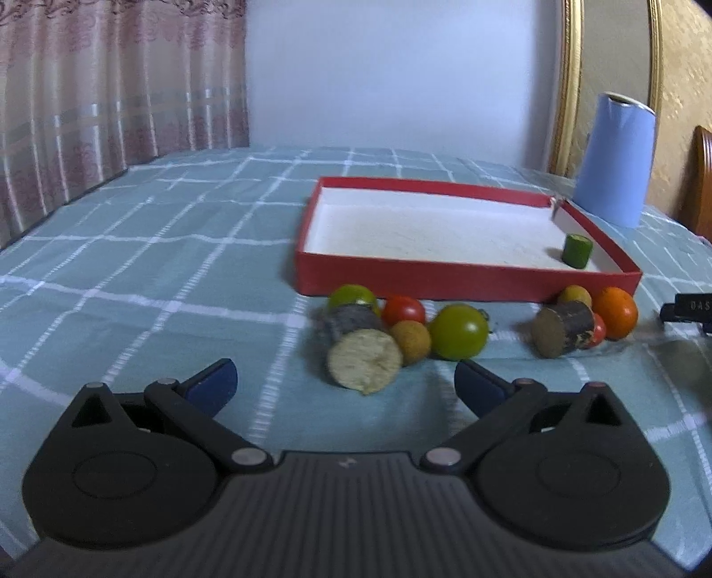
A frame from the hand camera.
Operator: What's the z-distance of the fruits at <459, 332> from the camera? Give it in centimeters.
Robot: 17.2 cm.
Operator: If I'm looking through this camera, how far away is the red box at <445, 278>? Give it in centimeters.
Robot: 22.1 cm.
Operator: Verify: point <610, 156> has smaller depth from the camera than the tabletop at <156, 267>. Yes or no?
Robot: No.
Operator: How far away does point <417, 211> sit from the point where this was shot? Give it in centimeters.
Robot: 37.2 cm.
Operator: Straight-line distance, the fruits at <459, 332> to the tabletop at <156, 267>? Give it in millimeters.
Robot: 247 mm.
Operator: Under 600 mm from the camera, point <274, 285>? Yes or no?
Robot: Yes.
